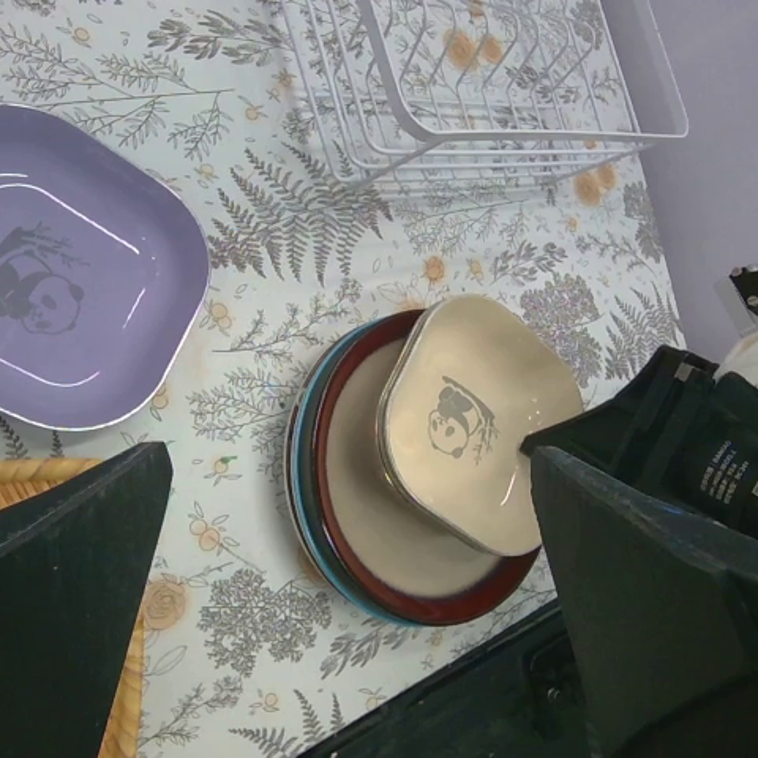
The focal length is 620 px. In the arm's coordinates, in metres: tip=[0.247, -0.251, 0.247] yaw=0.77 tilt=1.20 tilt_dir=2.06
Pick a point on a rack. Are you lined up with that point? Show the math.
Rack: at (424, 93)
Spot straight below the gripper: (108, 495)
Offset right in the image ≈ 0.209 m
Offset up in the image ≈ 0.329 m
Image right, in the arm's axes = (cos(yaw), sin(yaw)) = (cos(0.77), sin(0.77)) = (0.718, 0.696)
Image up, in the arm's axes = (-sin(yaw), cos(yaw)) = (-0.696, 0.718)
Move = offset right * image right + offset up * image up = 0.209 * (0.718, 0.696) + 0.329 * (-0.696, 0.718) = (-0.079, 0.382) m
New position = tip + move = (0.247, -0.251) + (-0.079, 0.382) = (0.168, 0.131) m
Length of the move = sqrt((-0.079)^2 + 0.382^2) = 0.390 m
Lined up (within 0.02 m)? 0.390 >= 0.02, so no
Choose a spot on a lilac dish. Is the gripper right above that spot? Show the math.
Lilac dish: at (35, 272)
Spot straight below the gripper: (108, 495)
Offset right in the image ≈ -0.050 m
Offset up in the image ≈ 0.114 m
Image right, in the arm's axes = (cos(yaw), sin(yaw)) = (cos(0.77), sin(0.77)) = (0.718, 0.696)
Image up, in the arm's axes = (-sin(yaw), cos(yaw)) = (-0.696, 0.718)
Move = offset right * image right + offset up * image up = -0.050 * (0.718, 0.696) + 0.114 * (-0.696, 0.718) = (-0.115, 0.047) m
New position = tip + move = (0.247, -0.251) + (-0.115, 0.047) = (0.132, -0.204) m
Length of the move = sqrt((-0.115)^2 + 0.047^2) = 0.124 m
Lined up (within 0.02 m)? 0.124 >= 0.02, so no
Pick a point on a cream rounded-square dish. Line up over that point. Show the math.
Cream rounded-square dish: at (477, 382)
Spot straight below the gripper: (108, 495)
Offset right in the image ≈ 0.218 m
Offset up in the image ≈ 0.081 m
Image right, in the arm's axes = (cos(yaw), sin(yaw)) = (cos(0.77), sin(0.77)) = (0.718, 0.696)
Image up, in the arm's axes = (-sin(yaw), cos(yaw)) = (-0.696, 0.718)
Move = offset right * image right + offset up * image up = 0.218 * (0.718, 0.696) + 0.081 * (-0.696, 0.718) = (0.100, 0.210) m
New position = tip + move = (0.247, -0.251) + (0.100, 0.210) = (0.347, -0.041) m
Length of the move = sqrt(0.100^2 + 0.210^2) = 0.233 m
Lined up before the move (within 0.02 m)? 0.233 >= 0.02, so no
